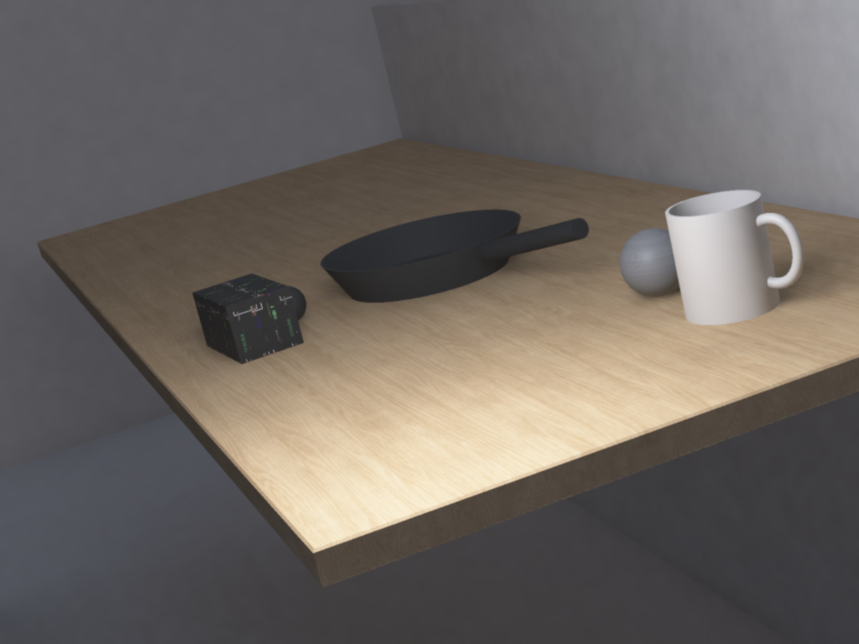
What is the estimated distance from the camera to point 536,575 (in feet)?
8.17

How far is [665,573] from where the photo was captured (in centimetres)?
238.8

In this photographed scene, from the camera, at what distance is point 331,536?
3.670ft

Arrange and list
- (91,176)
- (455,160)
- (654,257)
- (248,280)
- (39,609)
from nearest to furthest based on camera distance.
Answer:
(654,257)
(248,280)
(455,160)
(39,609)
(91,176)

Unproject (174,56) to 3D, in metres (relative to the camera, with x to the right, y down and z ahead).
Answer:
(-0.609, -0.635, 3.749)

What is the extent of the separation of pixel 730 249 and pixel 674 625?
0.99 metres

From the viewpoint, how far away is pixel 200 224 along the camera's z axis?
8.477 feet

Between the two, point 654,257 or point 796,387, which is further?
point 654,257

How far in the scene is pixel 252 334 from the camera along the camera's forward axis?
1.64 metres

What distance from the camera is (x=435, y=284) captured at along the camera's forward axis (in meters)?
1.73

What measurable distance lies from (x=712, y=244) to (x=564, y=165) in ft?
3.22

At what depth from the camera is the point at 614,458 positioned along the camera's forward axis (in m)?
1.17

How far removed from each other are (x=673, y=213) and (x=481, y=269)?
368mm

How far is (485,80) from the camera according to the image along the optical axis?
2529mm

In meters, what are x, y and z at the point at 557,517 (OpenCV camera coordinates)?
(0.220, 0.337, 2.694)

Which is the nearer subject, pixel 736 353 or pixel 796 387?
pixel 796 387

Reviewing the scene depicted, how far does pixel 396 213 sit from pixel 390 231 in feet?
1.12

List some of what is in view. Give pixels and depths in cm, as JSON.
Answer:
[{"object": "pan", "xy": [435, 244], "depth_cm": 192.6}, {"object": "ball", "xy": [649, 263], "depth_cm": 148.5}]
